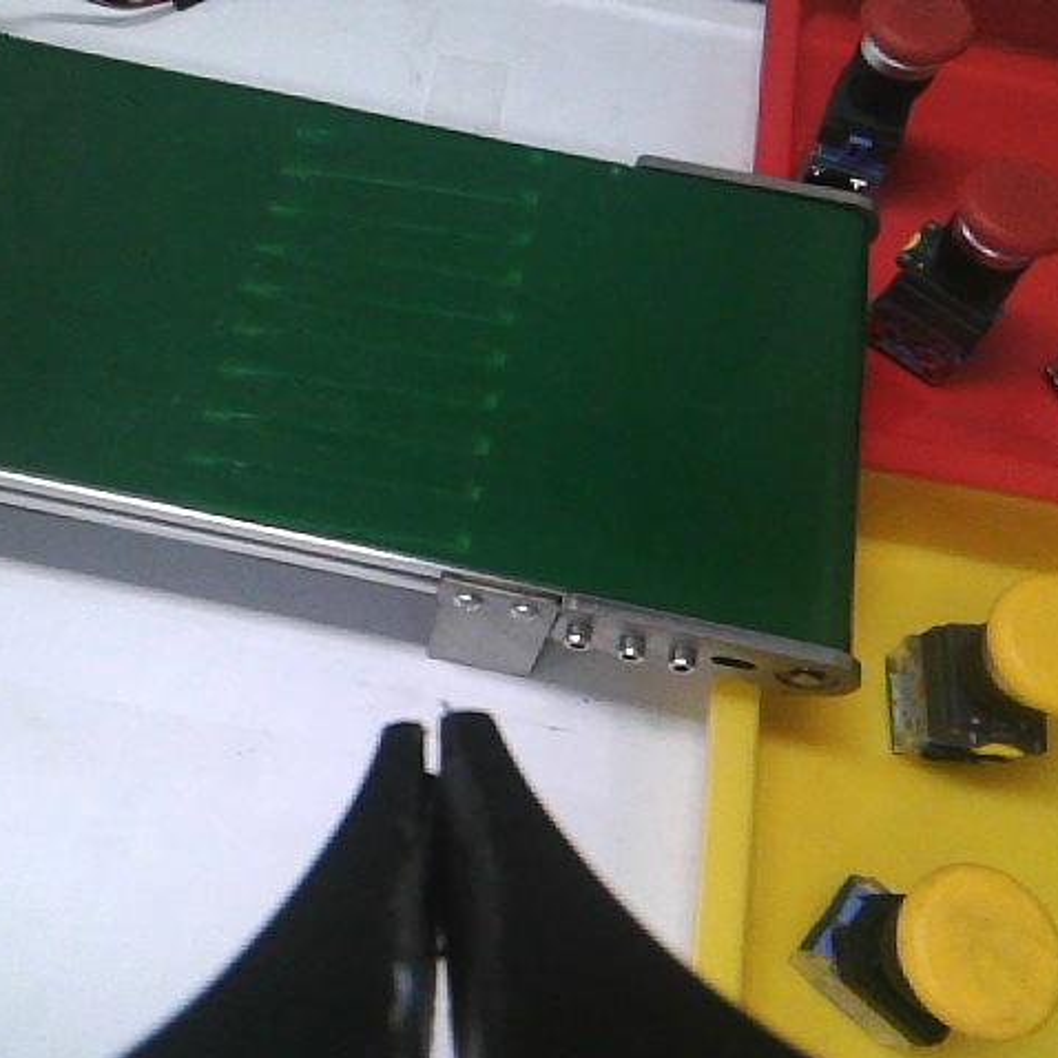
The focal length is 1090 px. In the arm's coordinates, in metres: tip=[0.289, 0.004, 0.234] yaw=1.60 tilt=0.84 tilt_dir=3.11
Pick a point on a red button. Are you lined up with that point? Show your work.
Red button: at (1019, 209)
Spot straight below the gripper: (403, 976)
Offset right in the picture ≈ 0.190 m
Offset up in the picture ≈ 0.213 m
Picture right, in the arm's axes = (cos(yaw), sin(yaw)) = (cos(1.60), sin(1.60)) = (-0.029, 1.000)
Picture up, in the arm's axes = (-sin(yaw), cos(yaw)) = (-1.000, -0.029)
Move = offset right * picture right + offset up * picture up = 0.190 * (-0.029, 1.000) + 0.213 * (-1.000, -0.029) = (-0.219, 0.184) m
Goal = tip + move = (0.289, 0.004) + (-0.219, 0.184) = (0.070, 0.188) m
Length of the move = sqrt((-0.219)^2 + 0.184^2) = 0.286 m
Lined up (within 0.02 m)? 0.286 >= 0.02, so no
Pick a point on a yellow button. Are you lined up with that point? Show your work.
Yellow button: at (979, 941)
Spot straight below the gripper: (403, 976)
Offset right in the picture ≈ 0.130 m
Offset up in the picture ≈ 0.001 m
Picture right, in the arm's axes = (cos(yaw), sin(yaw)) = (cos(1.60), sin(1.60)) = (-0.029, 1.000)
Picture up, in the arm's axes = (-sin(yaw), cos(yaw)) = (-1.000, -0.029)
Move = offset right * picture right + offset up * picture up = 0.130 * (-0.029, 1.000) + 0.001 * (-1.000, -0.029) = (-0.005, 0.130) m
Goal = tip + move = (0.289, 0.004) + (-0.005, 0.130) = (0.284, 0.134) m
Length of the move = sqrt((-0.005)^2 + 0.130^2) = 0.130 m
Lined up (within 0.02 m)? 0.130 >= 0.02, so no
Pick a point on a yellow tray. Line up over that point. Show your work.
Yellow tray: at (842, 806)
Spot straight below the gripper: (403, 976)
Offset right in the picture ≈ 0.135 m
Offset up in the picture ≈ 0.047 m
Picture right, in the arm's axes = (cos(yaw), sin(yaw)) = (cos(1.60), sin(1.60)) = (-0.029, 1.000)
Picture up, in the arm's axes = (-sin(yaw), cos(yaw)) = (-1.000, -0.029)
Move = offset right * picture right + offset up * picture up = 0.135 * (-0.029, 1.000) + 0.047 * (-1.000, -0.029) = (-0.051, 0.134) m
Goal = tip + move = (0.289, 0.004) + (-0.051, 0.134) = (0.238, 0.138) m
Length of the move = sqrt((-0.051)^2 + 0.134^2) = 0.143 m
Lined up to begin with (within 0.02 m)? 0.143 >= 0.02, so no
